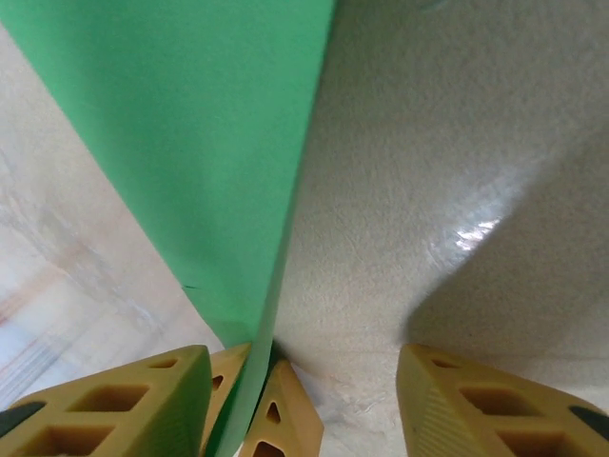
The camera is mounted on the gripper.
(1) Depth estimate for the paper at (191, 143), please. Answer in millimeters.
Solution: 81 mm.
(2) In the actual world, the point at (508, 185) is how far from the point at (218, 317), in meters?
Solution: 0.114 m.
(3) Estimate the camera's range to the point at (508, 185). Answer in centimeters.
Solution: 5.6 cm.
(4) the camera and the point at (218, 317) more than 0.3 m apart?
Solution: No.
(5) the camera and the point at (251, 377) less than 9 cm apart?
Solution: No.
